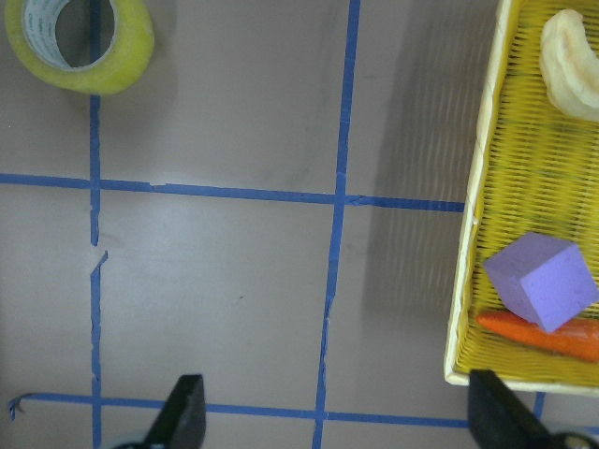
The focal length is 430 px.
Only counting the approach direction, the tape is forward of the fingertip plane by 0.229 meters.
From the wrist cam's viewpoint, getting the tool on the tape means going up.
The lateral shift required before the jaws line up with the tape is 0.246 meters to the left.
